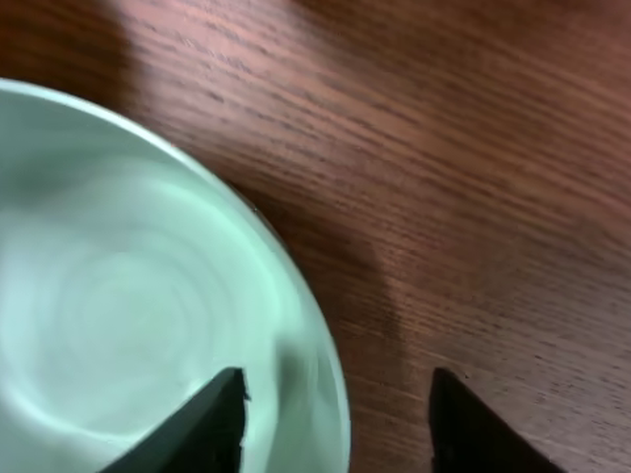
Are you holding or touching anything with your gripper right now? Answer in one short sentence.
Nothing is visibly held between my gripper's fingers, though one finger overlaps the bowl in view, so I can't tell if it's touching it.
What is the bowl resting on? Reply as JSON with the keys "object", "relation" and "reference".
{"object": "bowl", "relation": "on", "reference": "brown wood-grain surface"}
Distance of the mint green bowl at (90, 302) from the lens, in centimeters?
12.1
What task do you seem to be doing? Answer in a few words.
Possibly reaching to grasp the bowl's rim
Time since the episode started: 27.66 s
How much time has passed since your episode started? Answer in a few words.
27.66 s
